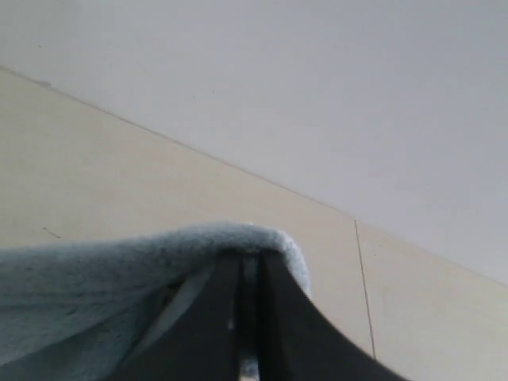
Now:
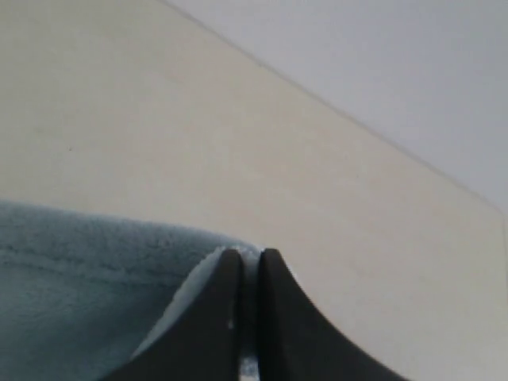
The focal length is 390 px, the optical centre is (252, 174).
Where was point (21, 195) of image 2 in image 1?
[44, 218]
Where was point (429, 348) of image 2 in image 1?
hidden
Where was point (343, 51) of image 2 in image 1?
[224, 129]
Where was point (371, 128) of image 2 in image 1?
[255, 173]
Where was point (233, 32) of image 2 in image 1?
[159, 125]
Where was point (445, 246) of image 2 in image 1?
[312, 239]
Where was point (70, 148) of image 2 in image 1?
[68, 194]
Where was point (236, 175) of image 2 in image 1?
[167, 203]
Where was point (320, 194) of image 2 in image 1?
[223, 212]
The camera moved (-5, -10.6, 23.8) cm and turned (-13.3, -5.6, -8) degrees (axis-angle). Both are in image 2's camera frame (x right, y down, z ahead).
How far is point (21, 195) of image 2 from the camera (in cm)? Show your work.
Same point in image 1: (44, 218)
Lens distortion: small
Corrected for the turn = (44, 218) rotated by (13.3, 5.6, 8) degrees = (91, 102)
Shift in y = 102 - 195 = -93 px
Pixels from centre = 102 - 174 = -72 px
Depth = (focal length * move down - pixels from centre * move ahead) / shift = (390 * (-10.6) - (-72) * 23.8) / (-93) = (-4134 - (-1713.6)) / (-93) = -2420.4 / (-93) = 26.0 cm
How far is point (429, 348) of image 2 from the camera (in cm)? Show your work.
Same point in image 1: hidden, so can't triangulate
Depth by eye: about 37.2 cm
